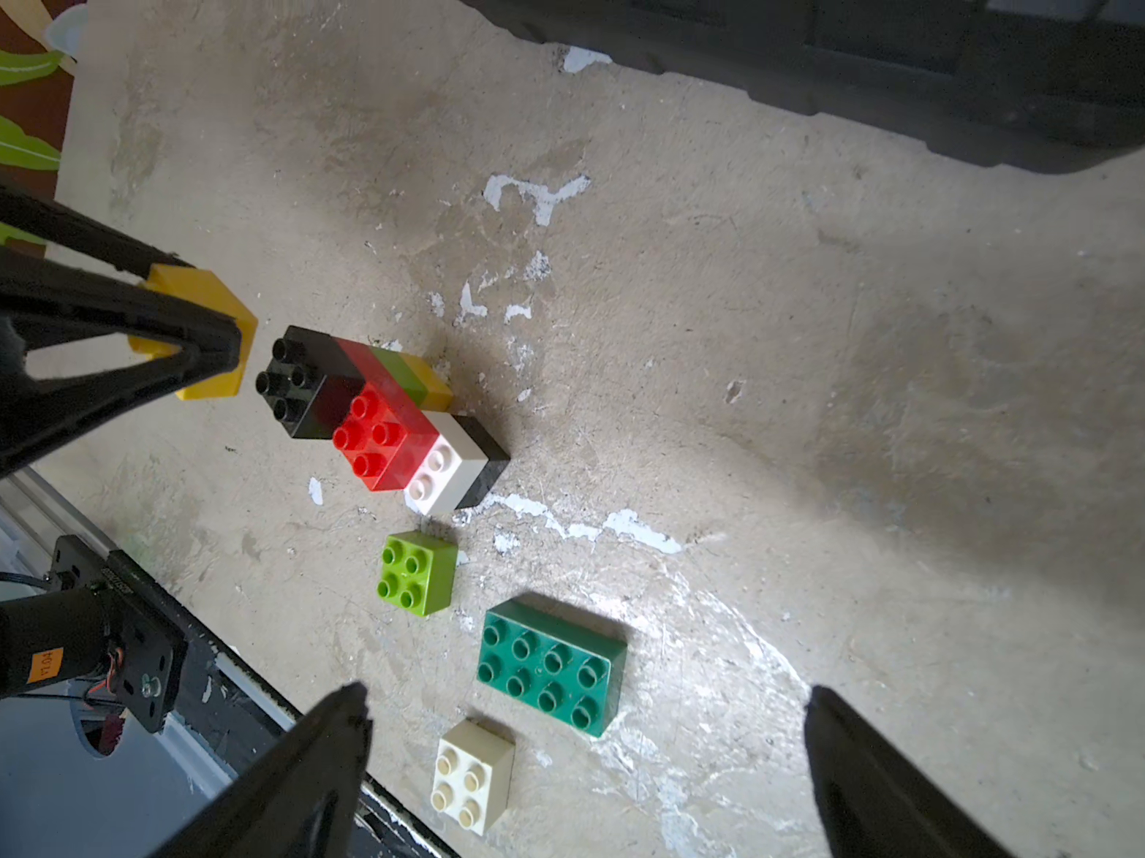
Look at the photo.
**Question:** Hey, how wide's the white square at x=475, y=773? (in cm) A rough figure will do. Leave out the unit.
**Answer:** 4

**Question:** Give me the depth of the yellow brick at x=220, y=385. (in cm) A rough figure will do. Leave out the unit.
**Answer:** 18

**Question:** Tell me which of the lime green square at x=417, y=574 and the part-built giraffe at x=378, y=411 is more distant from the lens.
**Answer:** lime green square

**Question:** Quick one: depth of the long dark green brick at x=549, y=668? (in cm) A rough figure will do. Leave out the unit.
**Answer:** 21

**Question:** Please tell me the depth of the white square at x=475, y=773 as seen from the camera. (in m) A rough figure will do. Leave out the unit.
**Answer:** 0.22

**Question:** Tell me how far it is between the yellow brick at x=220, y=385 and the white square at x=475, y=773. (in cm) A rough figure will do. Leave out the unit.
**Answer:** 19

